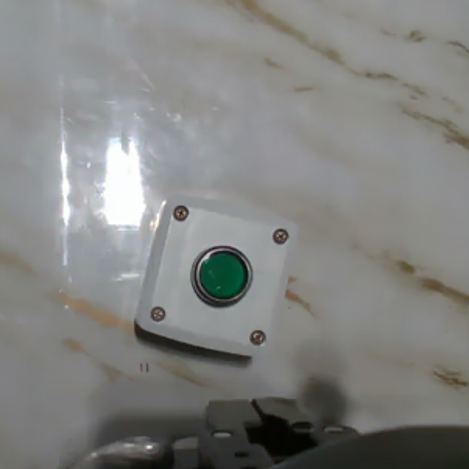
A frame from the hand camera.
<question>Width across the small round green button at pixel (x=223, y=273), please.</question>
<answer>Best guess: 2.3 centimetres.</answer>
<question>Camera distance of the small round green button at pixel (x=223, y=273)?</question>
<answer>It's 35.0 centimetres away.</answer>
